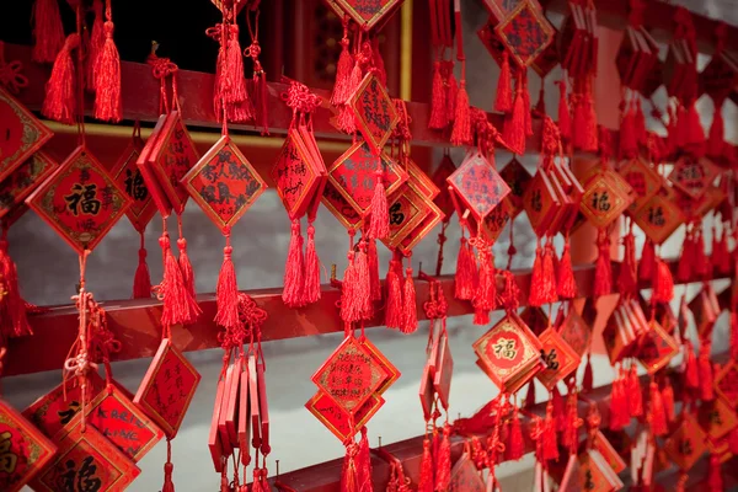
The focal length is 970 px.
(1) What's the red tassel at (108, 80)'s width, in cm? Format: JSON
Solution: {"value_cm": 2.8}
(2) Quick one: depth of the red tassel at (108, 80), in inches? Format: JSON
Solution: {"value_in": 44.1}
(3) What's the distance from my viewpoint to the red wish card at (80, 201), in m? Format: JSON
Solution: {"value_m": 1.127}
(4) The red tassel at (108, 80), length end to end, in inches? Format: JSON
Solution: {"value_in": 4.5}
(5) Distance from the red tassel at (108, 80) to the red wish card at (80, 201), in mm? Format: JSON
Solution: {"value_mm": 143}
